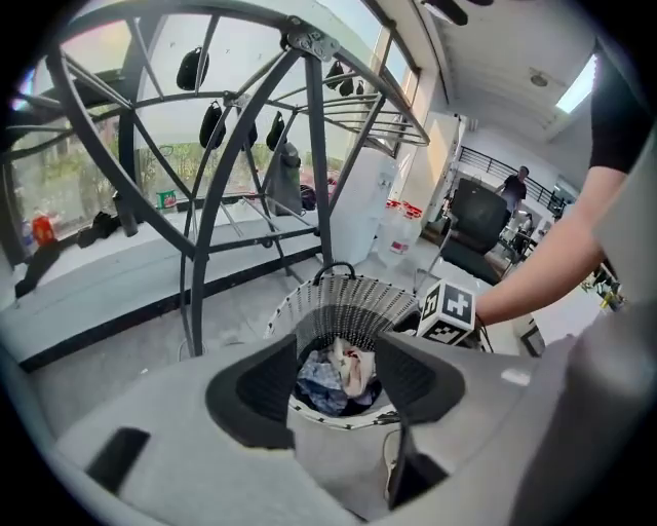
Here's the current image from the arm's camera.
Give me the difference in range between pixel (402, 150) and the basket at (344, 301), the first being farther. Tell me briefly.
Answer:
Pixel (402, 150) sits 49 inches further back.
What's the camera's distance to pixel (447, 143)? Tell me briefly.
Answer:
Its depth is about 55 inches.
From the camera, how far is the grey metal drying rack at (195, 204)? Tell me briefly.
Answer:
I'd say 15 inches.
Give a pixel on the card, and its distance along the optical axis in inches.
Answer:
I can't spot any card.
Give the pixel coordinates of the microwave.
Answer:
No microwave in view, so I can't say.
